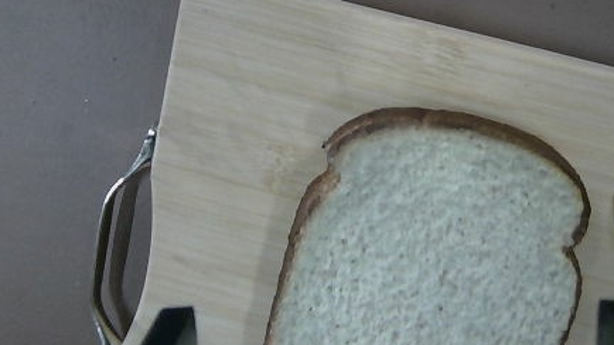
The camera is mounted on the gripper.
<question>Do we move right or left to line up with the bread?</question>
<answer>right</answer>
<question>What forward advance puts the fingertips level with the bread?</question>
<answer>about 7.1 cm</answer>
